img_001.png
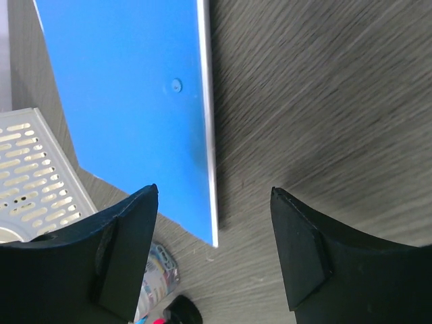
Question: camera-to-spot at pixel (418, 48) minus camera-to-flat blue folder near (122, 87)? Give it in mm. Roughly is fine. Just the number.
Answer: -111

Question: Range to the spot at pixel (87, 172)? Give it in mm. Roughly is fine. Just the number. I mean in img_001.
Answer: 339

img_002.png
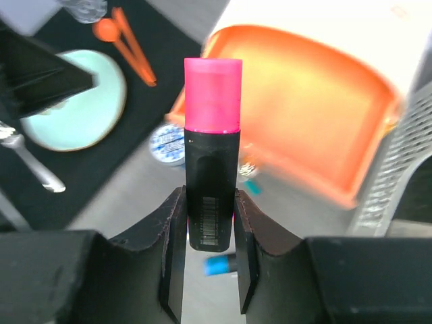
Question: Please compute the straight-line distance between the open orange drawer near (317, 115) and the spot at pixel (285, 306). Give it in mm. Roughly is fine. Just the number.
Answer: 251

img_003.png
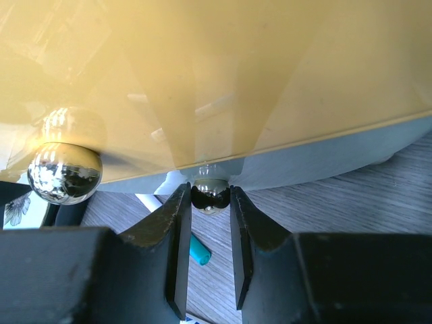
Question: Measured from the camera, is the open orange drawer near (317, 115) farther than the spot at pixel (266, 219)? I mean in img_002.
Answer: yes

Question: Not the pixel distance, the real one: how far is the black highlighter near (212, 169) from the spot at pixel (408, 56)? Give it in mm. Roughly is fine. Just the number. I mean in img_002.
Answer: 222

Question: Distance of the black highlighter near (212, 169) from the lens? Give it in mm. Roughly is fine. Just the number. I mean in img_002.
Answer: 126

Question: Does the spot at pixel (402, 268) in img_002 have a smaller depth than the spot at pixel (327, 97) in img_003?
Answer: yes

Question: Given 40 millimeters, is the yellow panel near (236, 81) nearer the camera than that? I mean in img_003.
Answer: no

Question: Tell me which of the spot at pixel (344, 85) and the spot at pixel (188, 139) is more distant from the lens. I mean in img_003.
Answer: spot at pixel (188, 139)

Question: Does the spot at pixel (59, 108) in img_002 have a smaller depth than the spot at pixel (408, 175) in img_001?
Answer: no

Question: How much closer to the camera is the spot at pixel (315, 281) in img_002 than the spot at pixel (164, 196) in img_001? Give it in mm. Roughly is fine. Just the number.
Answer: 182

